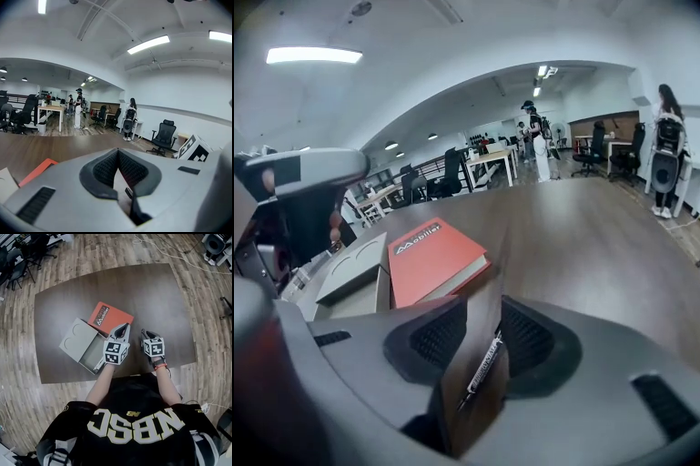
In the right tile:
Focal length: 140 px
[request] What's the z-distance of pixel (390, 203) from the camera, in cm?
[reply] 363.2
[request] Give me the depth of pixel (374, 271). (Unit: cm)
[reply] 28.7
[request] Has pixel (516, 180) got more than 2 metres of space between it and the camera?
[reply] Yes
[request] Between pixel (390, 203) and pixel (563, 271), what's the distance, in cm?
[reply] 425.1
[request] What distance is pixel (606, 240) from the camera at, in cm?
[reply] 17.8
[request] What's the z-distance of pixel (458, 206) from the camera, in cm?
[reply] 53.8
